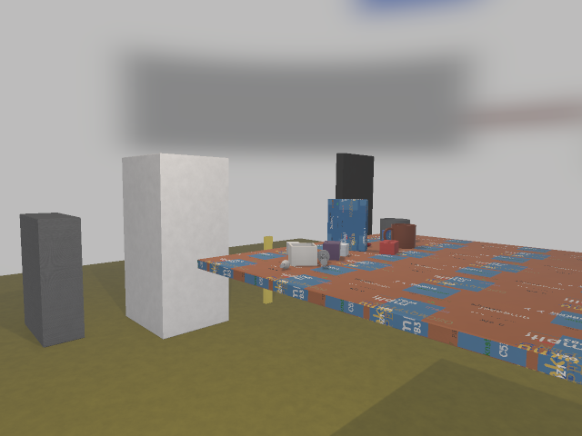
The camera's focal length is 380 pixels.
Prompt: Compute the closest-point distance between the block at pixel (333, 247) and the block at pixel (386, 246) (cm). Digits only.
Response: 16.0

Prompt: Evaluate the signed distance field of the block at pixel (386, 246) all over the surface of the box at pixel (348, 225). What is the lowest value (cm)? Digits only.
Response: 5.6

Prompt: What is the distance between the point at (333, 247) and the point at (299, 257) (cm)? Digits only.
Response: 14.3

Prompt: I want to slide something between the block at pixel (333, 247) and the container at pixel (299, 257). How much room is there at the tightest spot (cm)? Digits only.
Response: 3.9

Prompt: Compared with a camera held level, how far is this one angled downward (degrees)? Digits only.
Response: 5

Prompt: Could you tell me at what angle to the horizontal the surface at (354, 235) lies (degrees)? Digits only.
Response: 90

